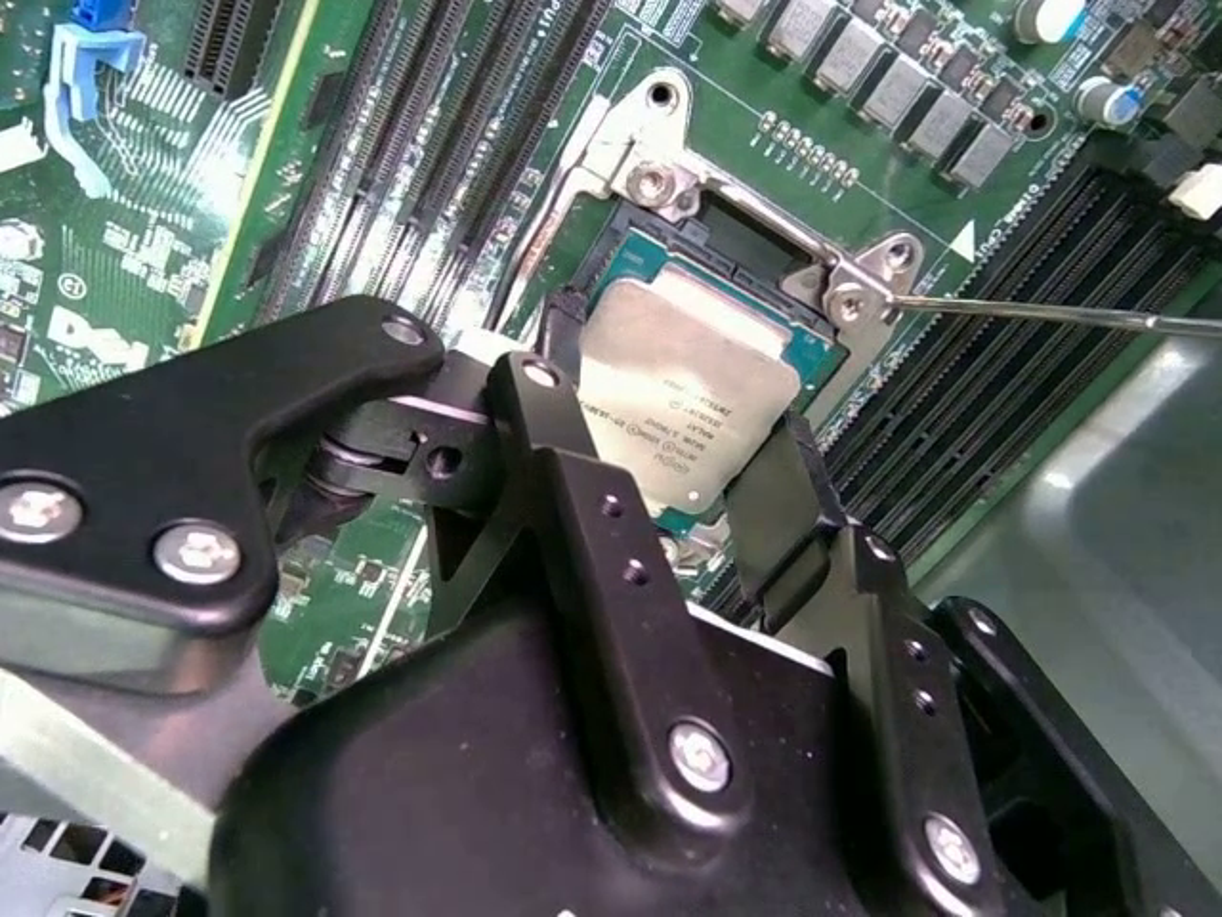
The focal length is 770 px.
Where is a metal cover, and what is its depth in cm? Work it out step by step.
Pixel: (680, 400)
Edges: (588, 323), (758, 446)
Size in pixels = sqrt((758 - 588)**2 + (446 - 323)**2) = 210 px
True size ~ 4.1 cm
Distance = focal length * true size / size in pixels = 770 * 4.1 / 210 = 15.0 cm
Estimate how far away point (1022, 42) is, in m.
0.130
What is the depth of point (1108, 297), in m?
0.152
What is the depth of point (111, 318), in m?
0.151
